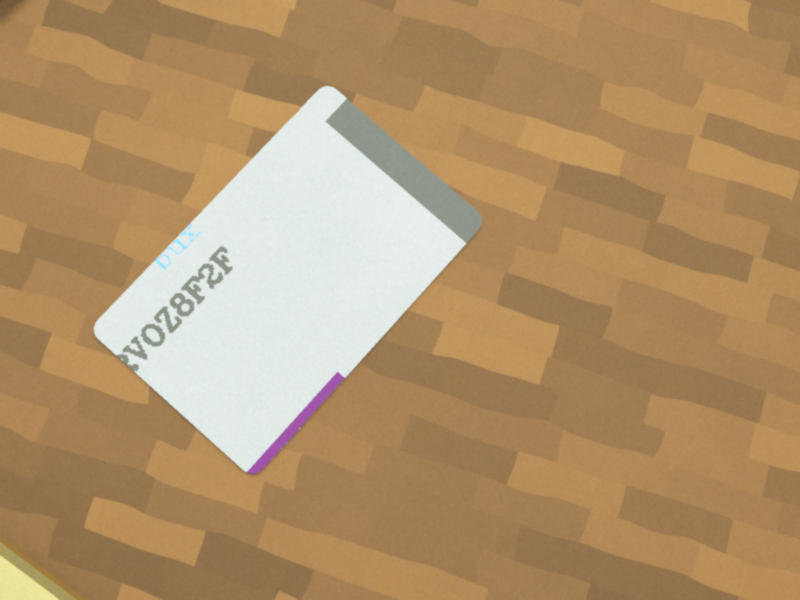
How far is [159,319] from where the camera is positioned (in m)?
0.311

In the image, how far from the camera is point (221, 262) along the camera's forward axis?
0.314m

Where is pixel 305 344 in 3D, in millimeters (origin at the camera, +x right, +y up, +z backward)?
(-23, -11, -311)

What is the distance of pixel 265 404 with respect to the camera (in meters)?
0.308

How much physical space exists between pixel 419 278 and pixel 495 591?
7.8cm

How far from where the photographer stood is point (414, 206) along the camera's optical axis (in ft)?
1.048

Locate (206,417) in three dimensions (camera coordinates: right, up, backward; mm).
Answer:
(-46, -28, -307)

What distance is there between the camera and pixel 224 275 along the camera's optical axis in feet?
1.029

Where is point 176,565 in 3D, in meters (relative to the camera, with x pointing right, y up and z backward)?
(-0.052, -0.062, -0.300)

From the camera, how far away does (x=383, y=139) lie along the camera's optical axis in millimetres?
322

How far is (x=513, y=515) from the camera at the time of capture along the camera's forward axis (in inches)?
12.08

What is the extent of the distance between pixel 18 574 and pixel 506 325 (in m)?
0.128

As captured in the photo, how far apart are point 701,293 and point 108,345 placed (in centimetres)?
14.7

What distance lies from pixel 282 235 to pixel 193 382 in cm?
4.2

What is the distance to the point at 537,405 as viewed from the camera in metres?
0.312

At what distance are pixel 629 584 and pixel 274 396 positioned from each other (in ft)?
0.315

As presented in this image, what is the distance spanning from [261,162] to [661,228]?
0.102m

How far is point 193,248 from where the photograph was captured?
31.4cm
